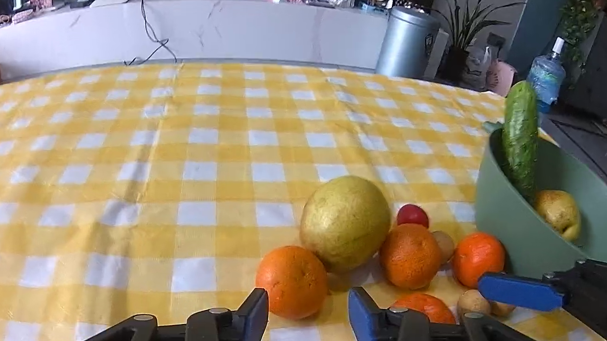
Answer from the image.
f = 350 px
[request] Camera-wise, the large yellow-green fruit @ <347, 218> or the small red fruit @ <411, 214>, which is closer?
[reply] large yellow-green fruit
[request] Could a parallel gripper set to 4 inches close around the large yellow-green fruit @ <347, 218>?
[reply] yep
[request] What's the camera depth reading for the green bowl? In inches, please. Just the number.
[reply] 7.9
